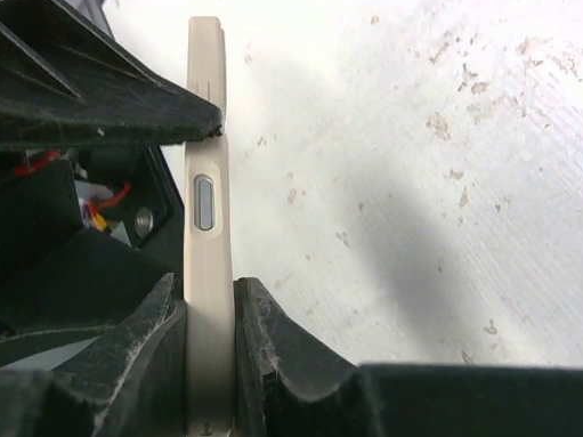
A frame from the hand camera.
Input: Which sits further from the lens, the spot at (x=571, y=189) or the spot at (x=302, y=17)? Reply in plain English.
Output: The spot at (x=302, y=17) sits farther back.
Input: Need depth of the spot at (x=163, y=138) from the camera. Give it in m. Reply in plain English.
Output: I'd estimate 0.134 m.
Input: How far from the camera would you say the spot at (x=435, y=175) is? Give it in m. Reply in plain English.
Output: Maybe 0.336 m.
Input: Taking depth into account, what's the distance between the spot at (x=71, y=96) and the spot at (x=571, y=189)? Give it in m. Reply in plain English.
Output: They're about 0.264 m apart.
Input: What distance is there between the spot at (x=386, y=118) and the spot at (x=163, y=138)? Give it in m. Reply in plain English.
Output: Roughly 0.255 m.
